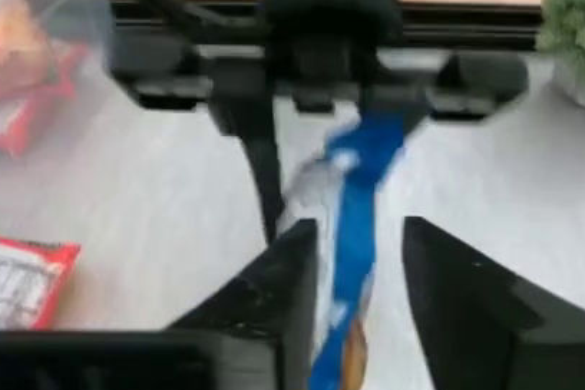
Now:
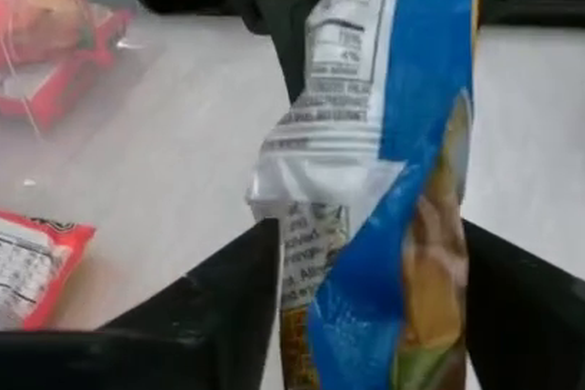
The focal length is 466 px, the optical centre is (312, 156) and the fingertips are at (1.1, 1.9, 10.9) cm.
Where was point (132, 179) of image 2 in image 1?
[106, 201]
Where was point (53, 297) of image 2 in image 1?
[51, 308]
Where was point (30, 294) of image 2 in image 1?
[31, 307]
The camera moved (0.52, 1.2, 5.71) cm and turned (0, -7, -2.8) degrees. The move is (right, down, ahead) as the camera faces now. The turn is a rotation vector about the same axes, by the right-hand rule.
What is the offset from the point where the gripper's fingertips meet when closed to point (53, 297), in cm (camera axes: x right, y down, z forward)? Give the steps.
Match in image 1: (51, 308)
Lens distortion: small
With the camera's turn undone = (51, 308) rotated by (0, 7, 2.8) degrees = (115, 288)
Parallax in x = 115 - 53 = 62 px
Pixels from centre = 115 - 312 = -197 px
Depth = (focal length * move right - pixels from centre * move ahead) / parallax = (466 * 0.52 - (-197) * 5.71) / 62 = (242.32 - (-1124.87)) / 62 = 1367.19 / 62 = 22.1 cm
Right of the camera = (x - centre x) * depth / focal length = (53 - 312) * 22.1 / 466 = -12.3 cm
Down from the camera = (y - centre y) * depth / focal length = (297 - 156) * 22.1 / 466 = 6.7 cm
From the fingertips = (right, down, depth) - fingertips = (-12.3, 6.7, 22.1) - (1.1, 1.9, 10.9) = (-13.4, 4.8, 11.2) cm
Between the fingers? no
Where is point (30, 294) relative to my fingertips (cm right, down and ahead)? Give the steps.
Match in image 1: (31, 307)
Lens distortion: small
With the camera's turn undone = (31, 307) rotated by (0, 7, 2.8) degrees = (97, 286)
Parallax in x = 97 - 30 = 67 px
Pixels from centre = 97 - 312 = -215 px
Depth = (focal length * move right - pixels from centre * move ahead) / parallax = (466 * 0.52 - (-215) * 5.71) / 67 = (242.32 - (-1227.65)) / 67 = 1469.97 / 67 = 21.9 cm
Right of the camera: about -13.4 cm
Down from the camera: about 6.6 cm
From the fingertips = (right, down, depth) - fingertips = (-13.4, 6.6, 21.9) - (1.1, 1.9, 10.9) = (-14.5, 4.7, 11.0) cm
Between the fingers? no
